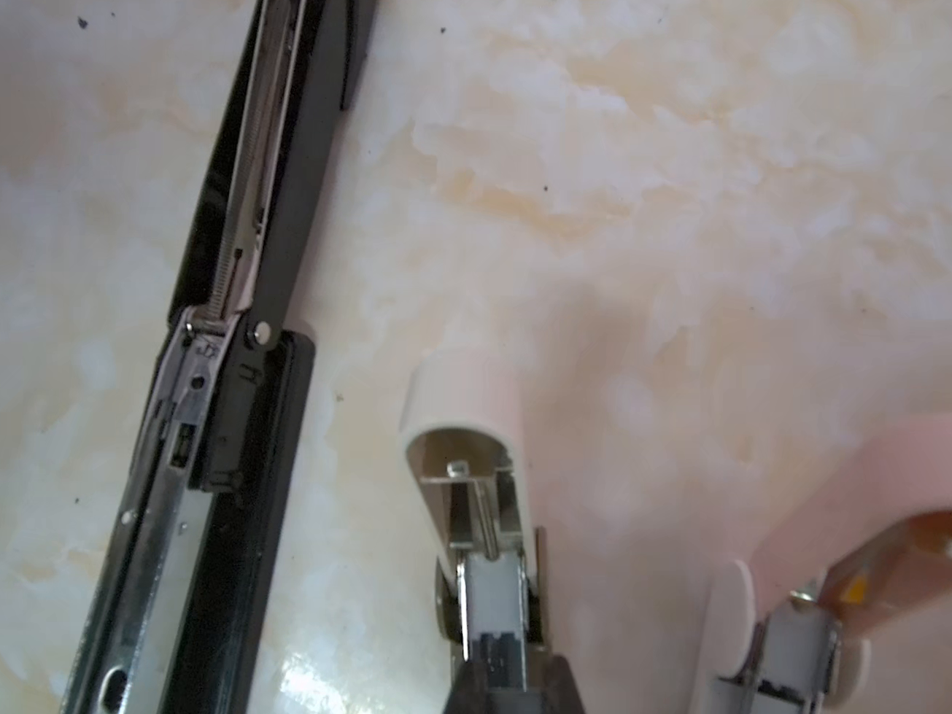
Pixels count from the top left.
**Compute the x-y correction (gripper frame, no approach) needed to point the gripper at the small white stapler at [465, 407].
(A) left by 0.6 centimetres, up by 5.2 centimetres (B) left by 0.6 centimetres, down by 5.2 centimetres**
(A) left by 0.6 centimetres, up by 5.2 centimetres

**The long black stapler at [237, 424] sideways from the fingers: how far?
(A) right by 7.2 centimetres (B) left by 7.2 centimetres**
(B) left by 7.2 centimetres

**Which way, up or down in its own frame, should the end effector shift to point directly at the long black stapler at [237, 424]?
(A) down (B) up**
(B) up

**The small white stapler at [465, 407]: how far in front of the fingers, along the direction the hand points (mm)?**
8 millimetres.

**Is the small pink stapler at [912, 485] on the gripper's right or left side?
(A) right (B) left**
(A) right

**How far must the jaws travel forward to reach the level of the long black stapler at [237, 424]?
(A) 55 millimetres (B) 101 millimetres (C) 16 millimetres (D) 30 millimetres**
(A) 55 millimetres

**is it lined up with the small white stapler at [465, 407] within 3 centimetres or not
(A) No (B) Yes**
(A) No

